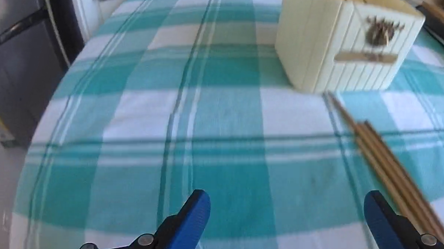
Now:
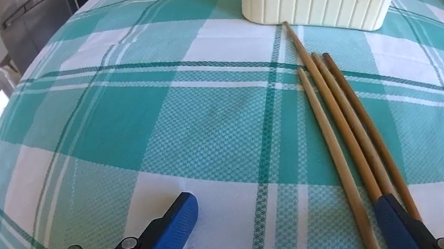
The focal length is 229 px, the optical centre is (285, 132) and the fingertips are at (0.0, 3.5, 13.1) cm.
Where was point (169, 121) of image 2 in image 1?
[282, 193]
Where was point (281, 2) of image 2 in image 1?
[330, 78]
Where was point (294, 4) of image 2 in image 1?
[338, 78]
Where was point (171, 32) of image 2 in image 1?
[233, 102]
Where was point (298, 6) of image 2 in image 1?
[341, 80]
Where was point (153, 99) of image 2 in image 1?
[257, 178]
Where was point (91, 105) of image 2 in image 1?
[185, 186]
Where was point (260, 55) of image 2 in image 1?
[325, 127]
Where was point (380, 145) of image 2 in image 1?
[413, 184]
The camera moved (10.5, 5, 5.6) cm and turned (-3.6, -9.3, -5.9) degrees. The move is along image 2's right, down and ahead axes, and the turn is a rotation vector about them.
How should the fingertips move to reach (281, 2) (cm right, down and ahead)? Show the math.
In image 1: (330, 78)
Lens distortion: noticeable, but triangulation still works here
With the camera's turn undone = (330, 78) rotated by (3.6, 9.3, 5.9) degrees = (378, 67)
Disparity in x = 378 - 281 = 97 px
Pixels from centre = 378 - 285 = 93 px
Depth = (focal length × move right - pixels from centre × move ahead) / disparity = (229 × 10.5 - 93 × 5.6) / 97 = (2404.5 - 520.8) / 97 = 1883.7 / 97 = 19.4 cm
Right of the camera ≈ -0.4 cm
Down from the camera ≈ -12.5 cm
Offset = (right, down, depth) - fingertips = (-0.4, -12.5, 19.4) - (0.0, 3.5, 13.1) = (-0.4, -16.0, 6.3) cm
Would the fingertips close on that exact spot? no
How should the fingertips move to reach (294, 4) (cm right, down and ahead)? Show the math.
In image 1: (338, 78)
Lens distortion: noticeable, but triangulation still works here
With the camera's turn undone = (338, 78) rotated by (3.6, 9.3, 5.9) degrees = (387, 67)
Disparity in x = 387 - 294 = 93 px
Pixels from centre = 387 - 285 = 102 px
Depth = (focal length × move right - pixels from centre × move ahead) / disparity = (229 × 10.5 - 102 × 5.6) / 93 = (2404.5 - 571.2) / 93 = 1833.3 / 93 = 19.7 cm
Right of the camera ≈ 0.8 cm
Down from the camera ≈ -12.5 cm
Offset = (right, down, depth) - fingertips = (0.8, -12.5, 19.7) - (0.0, 3.5, 13.1) = (0.8, -16.0, 6.6) cm
Would the fingertips close on that exact spot? no
